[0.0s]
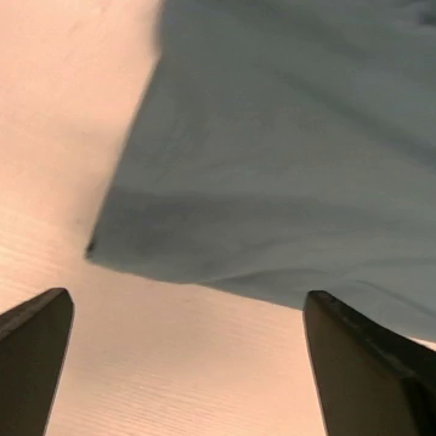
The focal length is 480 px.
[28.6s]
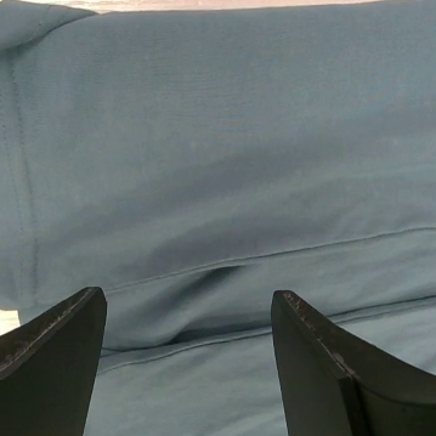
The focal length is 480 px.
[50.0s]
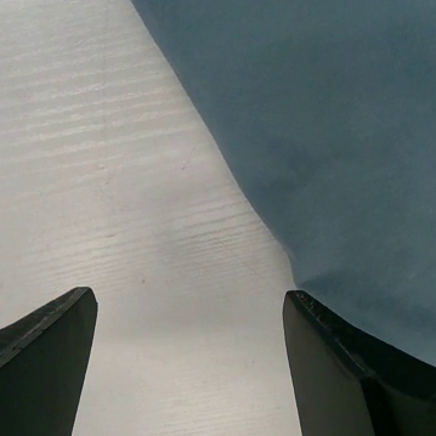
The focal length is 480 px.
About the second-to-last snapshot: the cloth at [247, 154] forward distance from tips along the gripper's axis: 4 inches.
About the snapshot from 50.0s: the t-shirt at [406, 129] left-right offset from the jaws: Right: 3 inches.
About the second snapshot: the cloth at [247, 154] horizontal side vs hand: Right.
